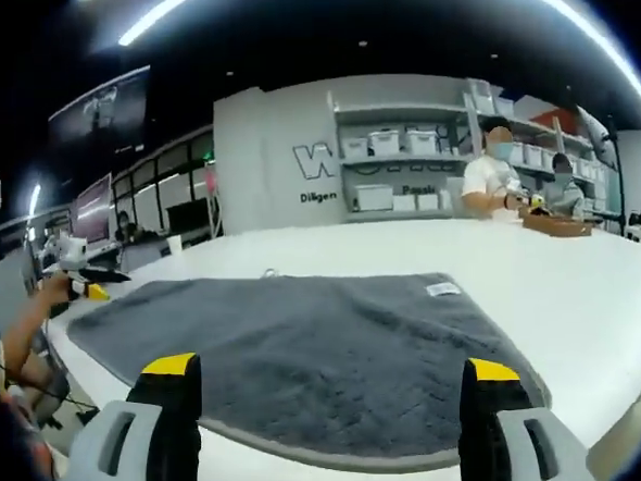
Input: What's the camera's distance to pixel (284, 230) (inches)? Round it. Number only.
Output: 50
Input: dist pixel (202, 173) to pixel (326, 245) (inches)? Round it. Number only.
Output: 145
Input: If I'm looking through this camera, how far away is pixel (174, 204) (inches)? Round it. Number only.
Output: 146
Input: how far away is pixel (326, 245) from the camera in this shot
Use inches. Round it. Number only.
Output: 30
